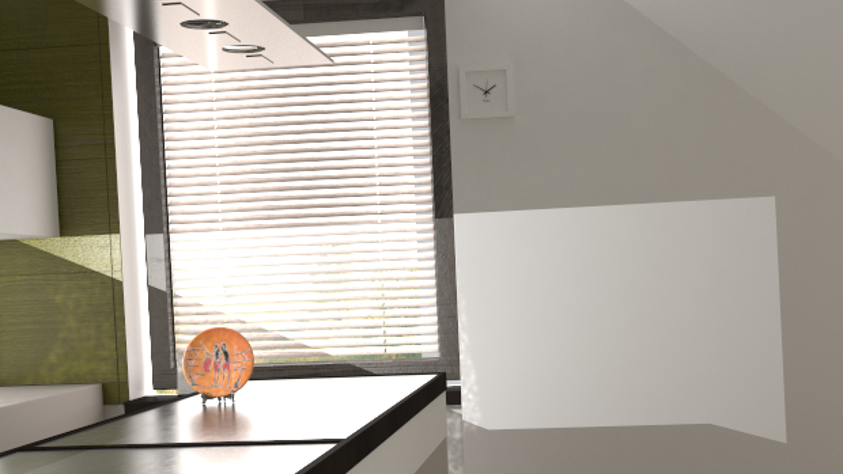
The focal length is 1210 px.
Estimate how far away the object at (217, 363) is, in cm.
308.4
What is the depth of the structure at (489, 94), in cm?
414.5
